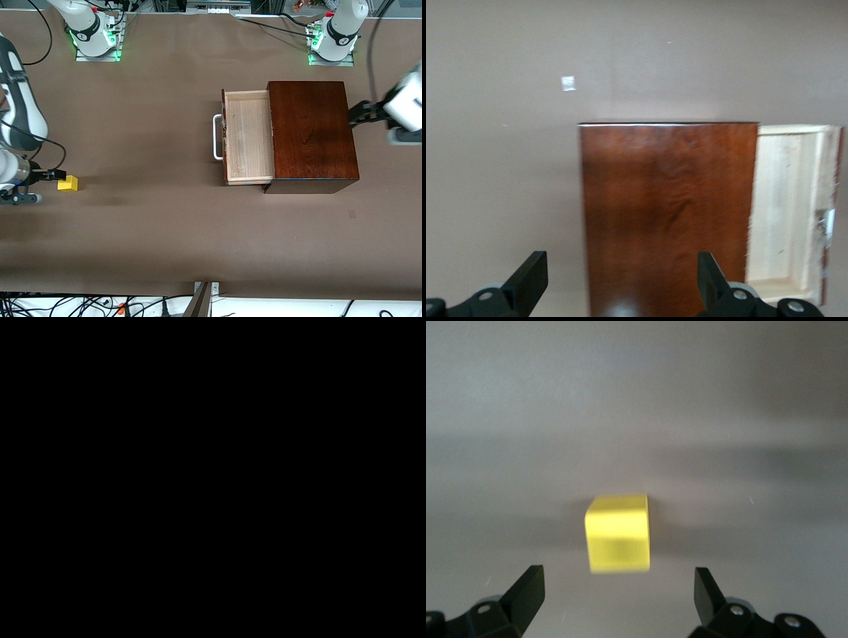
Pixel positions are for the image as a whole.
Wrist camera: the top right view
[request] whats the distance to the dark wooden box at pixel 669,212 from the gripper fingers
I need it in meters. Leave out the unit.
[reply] 0.224
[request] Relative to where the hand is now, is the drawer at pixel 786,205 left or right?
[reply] right
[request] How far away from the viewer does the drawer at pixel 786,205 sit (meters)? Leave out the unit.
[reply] 0.489
